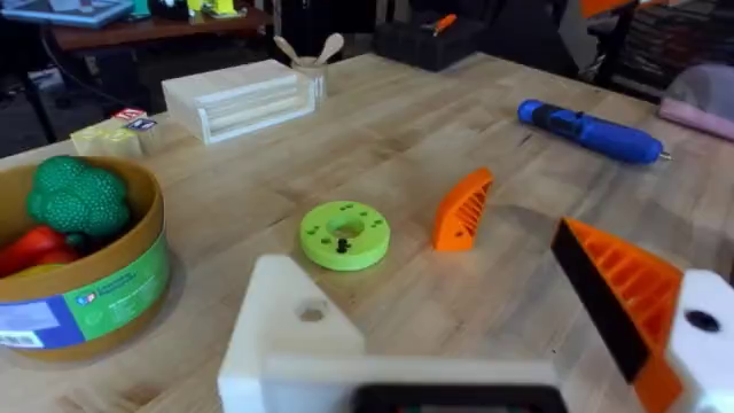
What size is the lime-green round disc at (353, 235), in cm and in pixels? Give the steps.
True size ≈ 8.7 cm
Edges: (299, 235), (389, 235)
Apparent size = 389 - 299 = 90 px
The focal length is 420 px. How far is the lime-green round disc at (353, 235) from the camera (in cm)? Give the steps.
Depth = focal length * true size / apparent size = 420 * 8.7 / 90 = 40.6 cm
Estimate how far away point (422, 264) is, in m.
0.407
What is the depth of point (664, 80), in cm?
153.4
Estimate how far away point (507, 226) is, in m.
0.464
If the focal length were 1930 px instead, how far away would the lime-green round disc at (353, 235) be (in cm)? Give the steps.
Depth = focal length * true size / apparent size = 1930 * 8.7 / 90 = 186.6 cm
